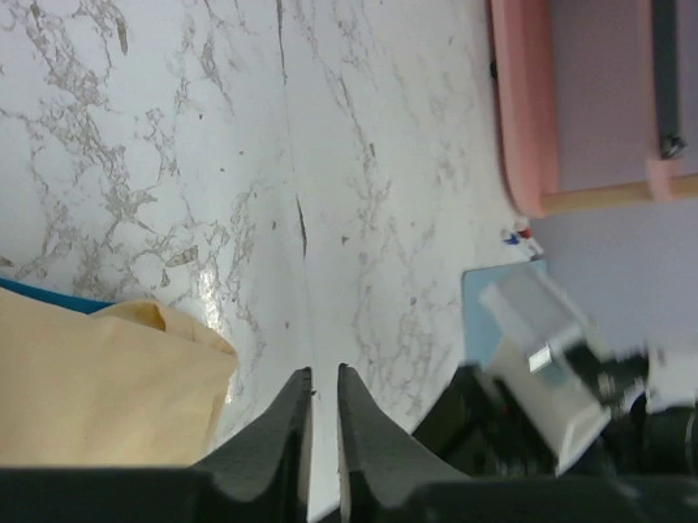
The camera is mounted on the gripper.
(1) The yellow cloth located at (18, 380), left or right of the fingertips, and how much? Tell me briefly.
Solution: Roughly 13.3 centimeters to the left for the yellow cloth.
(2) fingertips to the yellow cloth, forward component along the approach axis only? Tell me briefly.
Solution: 3.8 centimeters.
